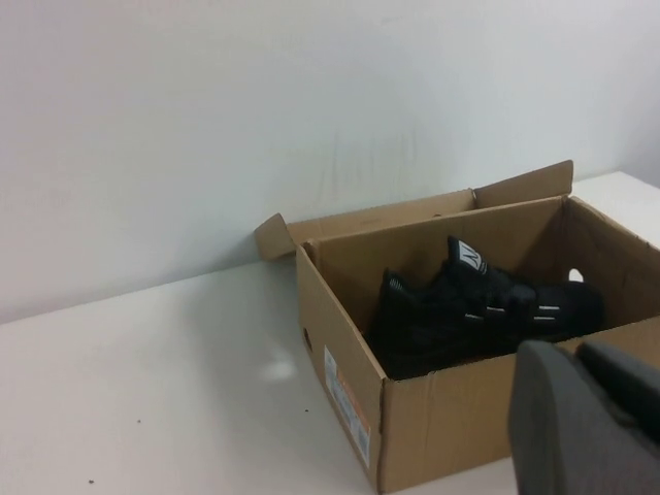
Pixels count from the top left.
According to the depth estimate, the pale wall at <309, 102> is 28.0 in from the camera.
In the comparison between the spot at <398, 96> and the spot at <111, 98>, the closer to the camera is the spot at <111, 98>.
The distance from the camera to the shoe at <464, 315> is 23.5 in.
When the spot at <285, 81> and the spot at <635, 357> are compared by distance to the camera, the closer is the spot at <635, 357>.
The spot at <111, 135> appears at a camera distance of 25.5 in.
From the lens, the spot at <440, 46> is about 29.0 in away.
